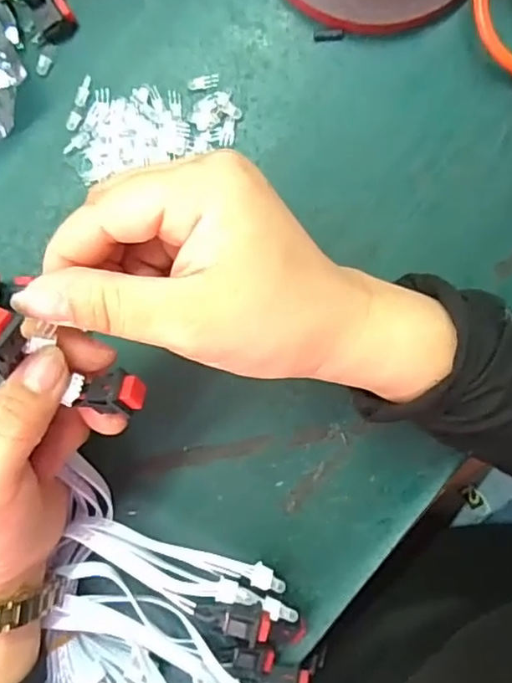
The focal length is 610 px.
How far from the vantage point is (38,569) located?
257mm

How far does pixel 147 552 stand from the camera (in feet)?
0.894

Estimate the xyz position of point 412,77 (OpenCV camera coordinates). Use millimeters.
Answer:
(79, -134, 306)

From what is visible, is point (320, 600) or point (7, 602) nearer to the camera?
point (7, 602)

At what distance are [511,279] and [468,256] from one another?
0.025 m

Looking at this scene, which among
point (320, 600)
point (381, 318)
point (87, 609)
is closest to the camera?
point (381, 318)

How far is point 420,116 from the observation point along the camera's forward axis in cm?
30.7

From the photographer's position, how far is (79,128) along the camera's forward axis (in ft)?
0.994

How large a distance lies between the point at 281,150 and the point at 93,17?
11.8 centimetres

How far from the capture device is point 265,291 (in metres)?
0.192

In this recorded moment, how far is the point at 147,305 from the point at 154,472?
5.41 inches

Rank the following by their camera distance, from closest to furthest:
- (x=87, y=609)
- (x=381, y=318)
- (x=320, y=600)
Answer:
(x=381, y=318)
(x=87, y=609)
(x=320, y=600)

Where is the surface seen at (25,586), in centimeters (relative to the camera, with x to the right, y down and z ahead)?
(-9.4, 10.0, 24.8)

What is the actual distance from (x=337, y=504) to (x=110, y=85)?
0.240m

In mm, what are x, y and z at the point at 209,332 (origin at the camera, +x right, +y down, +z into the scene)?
(-15, -3, 193)

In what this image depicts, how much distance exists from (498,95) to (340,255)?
115 mm

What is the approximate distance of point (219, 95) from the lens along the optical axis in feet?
0.995

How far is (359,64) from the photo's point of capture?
1.007 feet

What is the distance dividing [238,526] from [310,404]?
0.070 m

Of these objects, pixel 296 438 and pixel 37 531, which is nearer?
pixel 37 531

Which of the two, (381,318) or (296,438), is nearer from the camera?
(381,318)

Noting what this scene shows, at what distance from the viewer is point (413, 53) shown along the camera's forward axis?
305 mm

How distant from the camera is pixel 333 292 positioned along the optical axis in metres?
0.208
